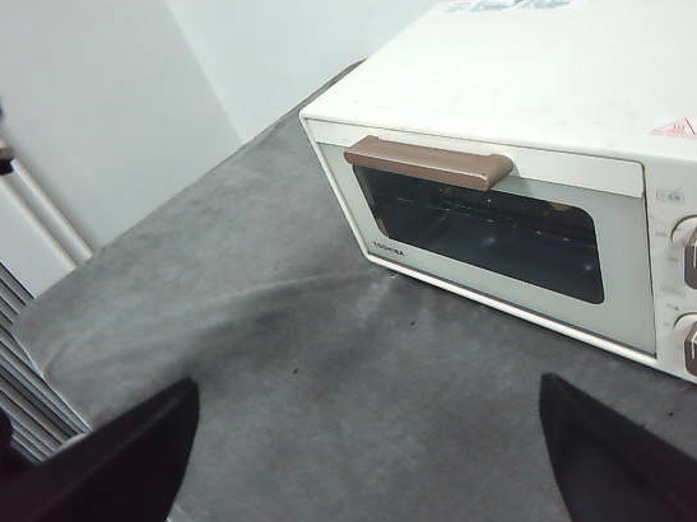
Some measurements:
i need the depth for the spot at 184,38 151.1 cm.
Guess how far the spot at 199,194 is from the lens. 92.4 cm.
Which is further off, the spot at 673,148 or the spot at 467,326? The spot at 467,326.
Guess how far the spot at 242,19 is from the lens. 129.6 cm.
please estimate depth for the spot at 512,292 46.3 cm.
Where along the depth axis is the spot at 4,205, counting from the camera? 132.8 cm.
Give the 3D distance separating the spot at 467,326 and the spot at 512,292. 6.9 cm.
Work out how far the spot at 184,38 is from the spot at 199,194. 77.7 cm.
